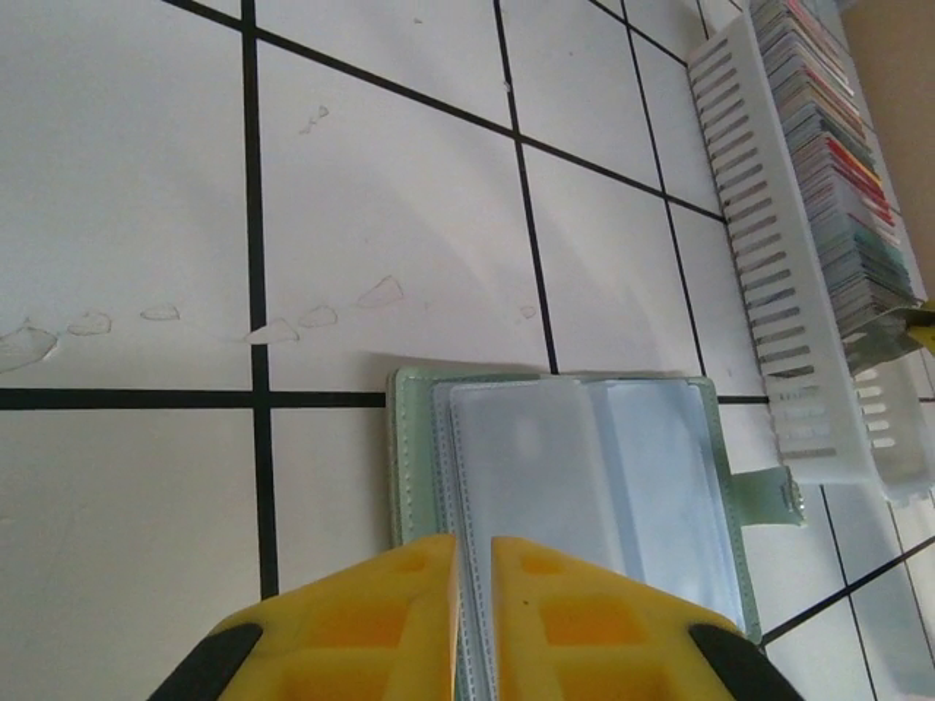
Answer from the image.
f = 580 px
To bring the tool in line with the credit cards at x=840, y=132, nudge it right.
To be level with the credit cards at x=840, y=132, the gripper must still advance 9.9 inches.
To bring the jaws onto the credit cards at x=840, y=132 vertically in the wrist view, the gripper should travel 1.7 inches up.
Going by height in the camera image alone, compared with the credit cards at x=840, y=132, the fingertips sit lower.
